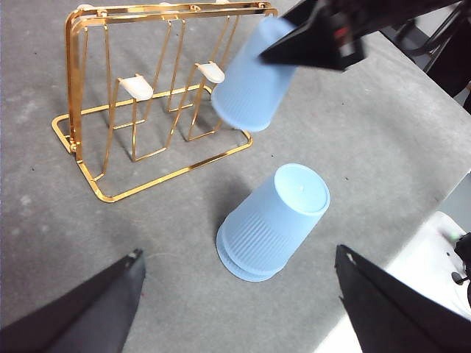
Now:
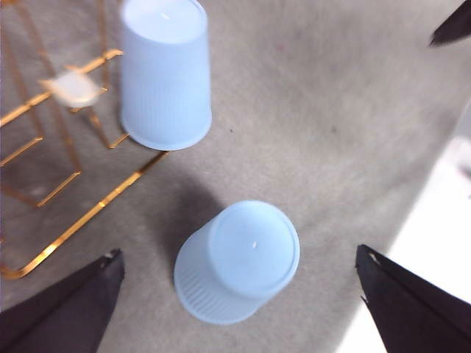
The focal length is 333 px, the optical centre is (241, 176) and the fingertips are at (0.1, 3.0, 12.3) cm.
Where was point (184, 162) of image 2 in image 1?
[236, 165]
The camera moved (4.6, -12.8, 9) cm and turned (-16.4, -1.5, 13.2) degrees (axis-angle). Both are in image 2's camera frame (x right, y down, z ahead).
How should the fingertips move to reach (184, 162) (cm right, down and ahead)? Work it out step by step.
Match in image 1: (236, 165)
Lens distortion: small
Without the rotation = (236, 165) rotated by (16.4, 1.5, -13.2) degrees = (231, 67)
Disparity in y = 67 - 162 = -95 px
Pixels from centre = 67 - 176 = -109 px
Depth = (focal length * move down - pixels from centre * move ahead) / disparity = (333 * (-12.8) - (-109) * 9) / (-95) = (-4262.4 - (-981)) / (-95) = -3281.4 / (-95) = 34.5 cm
Right of the camera = (x - centre x) * depth / focal length = (184 - 241) * 34.5 / 333 = -5.9 cm
Down from the camera = (y - centre y) * depth / focal length = (162 - 176) * 34.5 / 333 = -1.5 cm
Offset = (right, down, depth) - fingertips = (-5.9, -1.5, 34.5) - (0.1, 3.0, 12.3) = (-6.0, -4.5, 22.2) cm
If I closed now, would that point be between the fingertips? no
